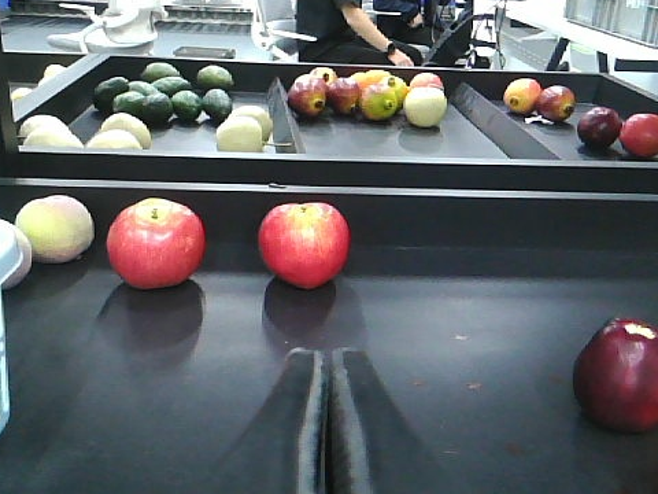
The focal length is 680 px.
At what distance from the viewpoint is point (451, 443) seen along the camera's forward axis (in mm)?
523

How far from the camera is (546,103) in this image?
56.63 inches

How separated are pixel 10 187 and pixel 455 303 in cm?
52.7

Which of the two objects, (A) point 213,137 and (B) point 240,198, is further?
(A) point 213,137

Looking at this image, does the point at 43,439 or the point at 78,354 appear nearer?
the point at 43,439

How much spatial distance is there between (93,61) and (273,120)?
1.441ft

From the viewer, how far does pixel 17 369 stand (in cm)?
58.3

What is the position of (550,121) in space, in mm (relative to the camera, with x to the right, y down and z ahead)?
(473, -269, 1455)

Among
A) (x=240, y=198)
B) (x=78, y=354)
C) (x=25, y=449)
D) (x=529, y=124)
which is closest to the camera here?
(x=25, y=449)

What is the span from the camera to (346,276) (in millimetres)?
776

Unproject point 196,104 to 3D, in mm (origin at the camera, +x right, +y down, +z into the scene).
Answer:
(-257, -276, 1313)

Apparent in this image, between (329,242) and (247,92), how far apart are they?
968mm

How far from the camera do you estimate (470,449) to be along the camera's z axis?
0.52 m

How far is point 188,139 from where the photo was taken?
1.22 metres

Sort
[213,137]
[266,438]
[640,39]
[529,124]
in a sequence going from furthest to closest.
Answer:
[640,39], [529,124], [213,137], [266,438]

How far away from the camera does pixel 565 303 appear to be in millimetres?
740

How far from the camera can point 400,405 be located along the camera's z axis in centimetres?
56.3

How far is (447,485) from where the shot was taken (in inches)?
3.11

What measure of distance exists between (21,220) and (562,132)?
105.4 cm

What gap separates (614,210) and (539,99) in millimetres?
685

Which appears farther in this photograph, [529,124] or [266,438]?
[529,124]

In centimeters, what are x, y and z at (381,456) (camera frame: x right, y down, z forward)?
(0.6, 2.5, 8.3)

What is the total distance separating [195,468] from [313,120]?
1.00 m
